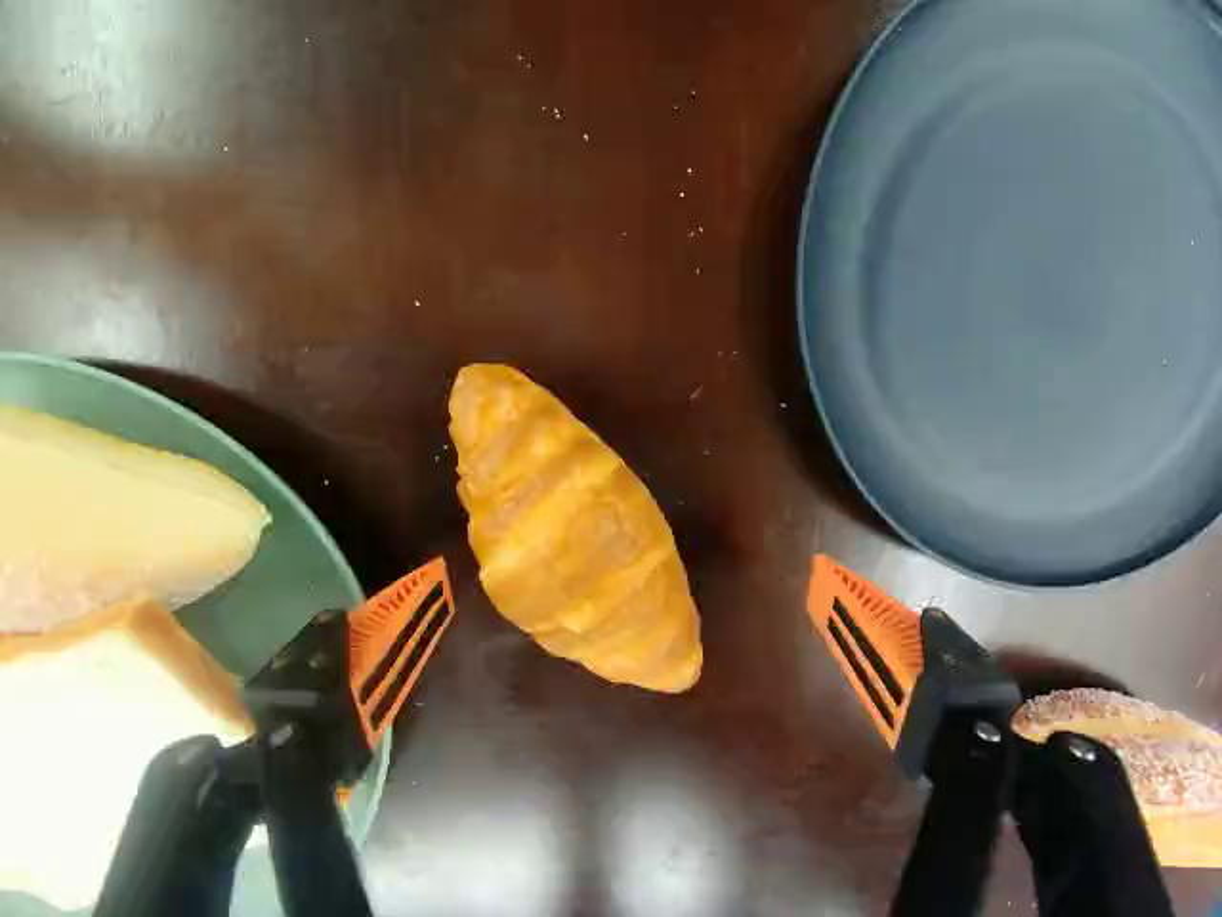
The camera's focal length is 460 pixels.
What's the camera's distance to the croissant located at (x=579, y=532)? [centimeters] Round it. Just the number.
14

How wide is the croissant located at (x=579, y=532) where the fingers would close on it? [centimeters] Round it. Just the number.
6

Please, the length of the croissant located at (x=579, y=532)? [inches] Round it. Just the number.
5

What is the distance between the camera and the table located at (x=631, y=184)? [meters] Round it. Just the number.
0.17

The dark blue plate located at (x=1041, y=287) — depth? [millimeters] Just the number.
188

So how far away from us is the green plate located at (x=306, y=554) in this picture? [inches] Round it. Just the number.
6

